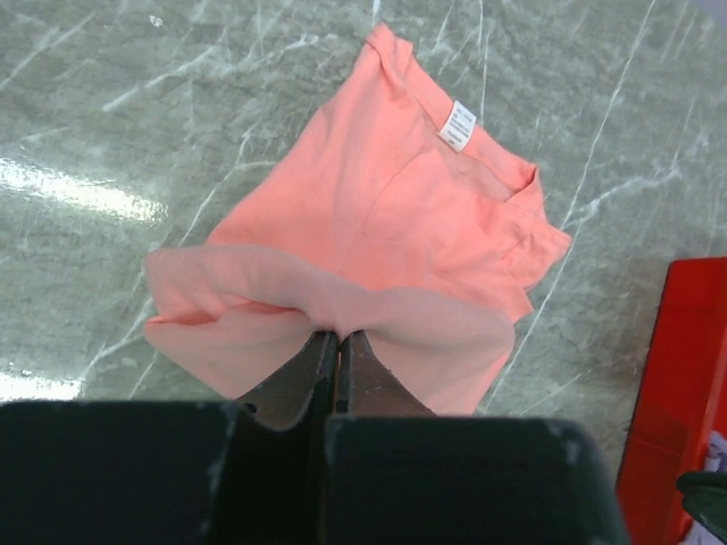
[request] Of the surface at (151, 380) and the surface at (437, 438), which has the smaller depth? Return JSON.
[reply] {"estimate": "surface at (437, 438)"}
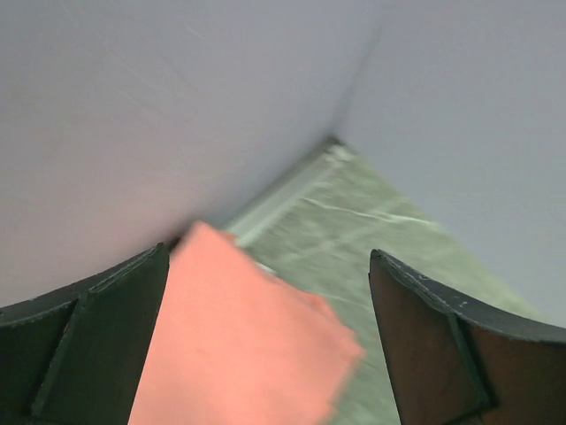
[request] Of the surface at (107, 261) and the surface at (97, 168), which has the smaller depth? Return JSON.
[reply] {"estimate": "surface at (97, 168)"}
